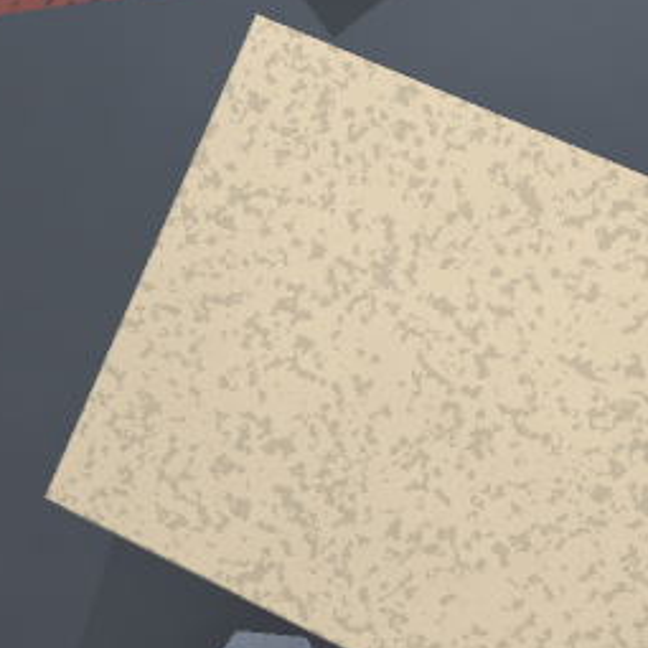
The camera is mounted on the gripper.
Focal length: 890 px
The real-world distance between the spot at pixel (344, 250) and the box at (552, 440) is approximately 6 cm.
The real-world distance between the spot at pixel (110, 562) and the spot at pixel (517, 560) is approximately 14 cm.
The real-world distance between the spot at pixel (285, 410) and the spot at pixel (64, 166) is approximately 13 cm.
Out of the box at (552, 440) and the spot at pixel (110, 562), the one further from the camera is the spot at pixel (110, 562).
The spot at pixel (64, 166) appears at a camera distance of 29 cm.
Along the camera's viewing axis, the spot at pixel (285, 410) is 21 cm out.
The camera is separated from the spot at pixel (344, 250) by 21 cm.
